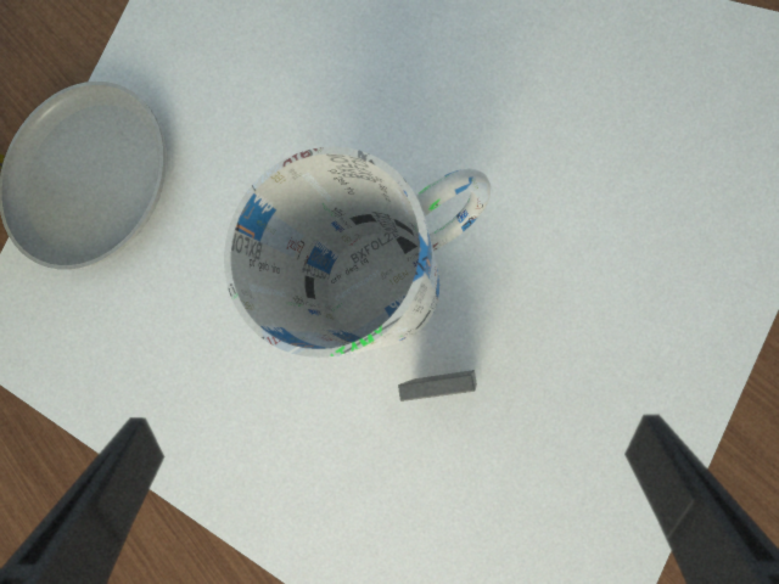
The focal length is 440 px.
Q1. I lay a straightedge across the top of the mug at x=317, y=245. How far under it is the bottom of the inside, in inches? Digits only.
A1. 4.1

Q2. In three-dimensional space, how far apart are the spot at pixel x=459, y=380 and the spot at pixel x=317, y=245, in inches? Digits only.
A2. 4.5

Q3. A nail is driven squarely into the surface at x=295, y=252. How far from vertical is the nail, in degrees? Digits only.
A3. 87

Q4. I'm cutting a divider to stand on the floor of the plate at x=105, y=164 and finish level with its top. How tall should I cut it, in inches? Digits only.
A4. 0.4

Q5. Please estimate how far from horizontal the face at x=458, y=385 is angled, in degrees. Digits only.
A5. 0

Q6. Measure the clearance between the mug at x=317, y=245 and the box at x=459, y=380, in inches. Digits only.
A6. 0.8

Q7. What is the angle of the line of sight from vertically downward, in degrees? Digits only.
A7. 14

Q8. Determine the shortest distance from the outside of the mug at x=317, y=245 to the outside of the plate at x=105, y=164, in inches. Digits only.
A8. 5.3

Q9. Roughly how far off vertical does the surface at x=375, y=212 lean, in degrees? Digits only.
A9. 3

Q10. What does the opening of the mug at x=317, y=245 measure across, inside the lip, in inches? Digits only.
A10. 3.2

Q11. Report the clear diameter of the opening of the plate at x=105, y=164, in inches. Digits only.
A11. 5.6

